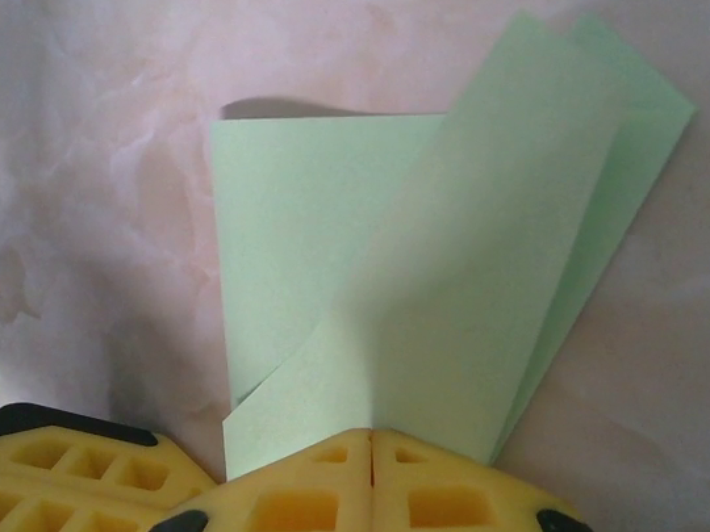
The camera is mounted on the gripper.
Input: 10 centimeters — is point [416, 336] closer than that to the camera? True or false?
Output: true
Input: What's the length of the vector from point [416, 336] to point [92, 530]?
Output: approx. 7.9 centimeters
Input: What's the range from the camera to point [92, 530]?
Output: approx. 10.6 centimeters
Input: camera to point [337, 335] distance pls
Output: approx. 9.3 centimeters
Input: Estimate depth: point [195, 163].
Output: approx. 11.0 centimeters
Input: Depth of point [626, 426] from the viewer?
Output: approx. 6.7 centimeters
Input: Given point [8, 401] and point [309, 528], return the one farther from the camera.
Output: point [8, 401]
